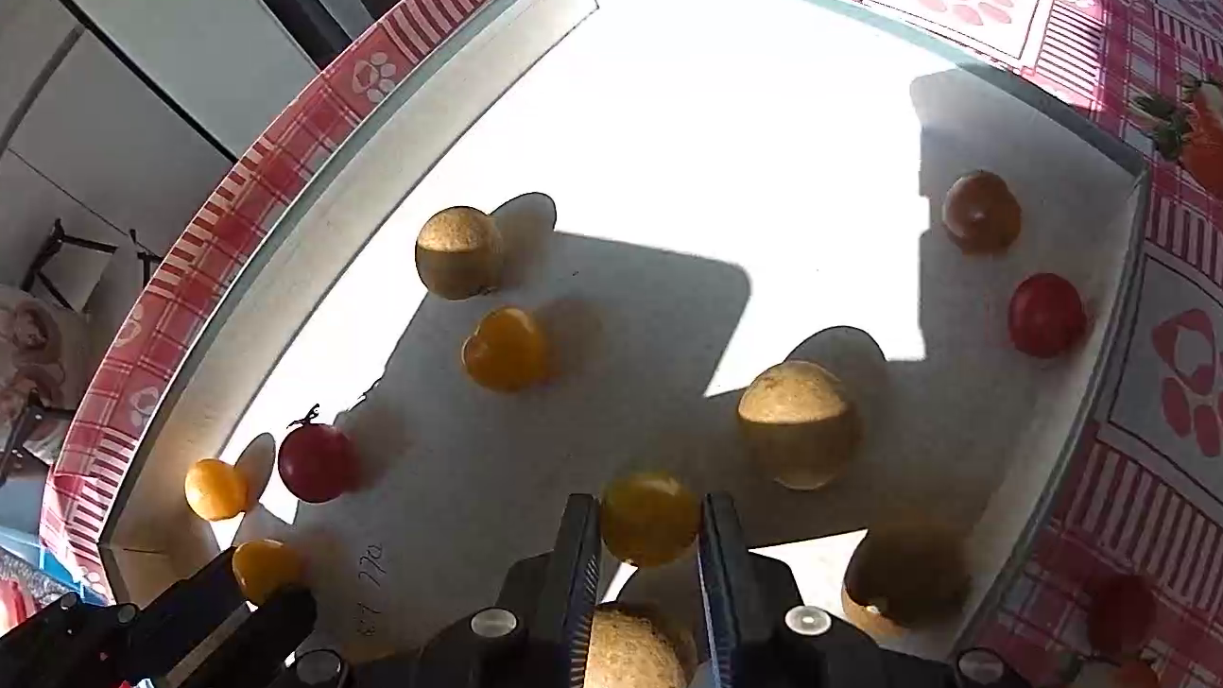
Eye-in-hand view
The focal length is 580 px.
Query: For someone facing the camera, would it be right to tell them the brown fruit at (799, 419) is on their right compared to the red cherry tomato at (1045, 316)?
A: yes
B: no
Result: A
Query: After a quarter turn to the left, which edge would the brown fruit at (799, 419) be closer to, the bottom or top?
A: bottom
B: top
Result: B
